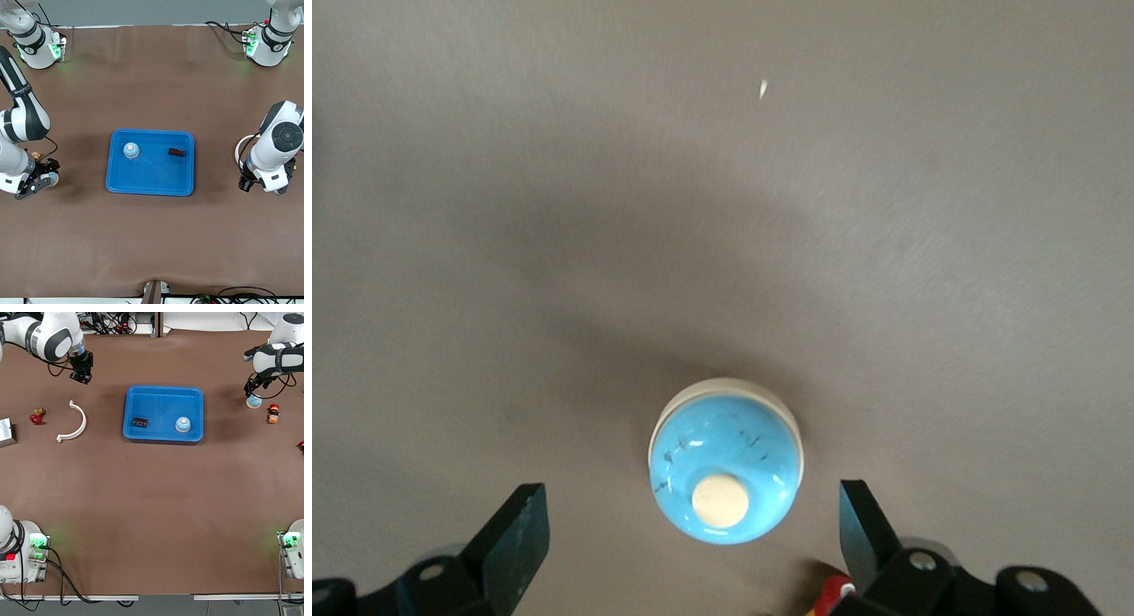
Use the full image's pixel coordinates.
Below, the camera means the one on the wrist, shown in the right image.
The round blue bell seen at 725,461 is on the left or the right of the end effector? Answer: right
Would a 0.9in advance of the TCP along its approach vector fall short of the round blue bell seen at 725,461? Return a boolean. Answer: False
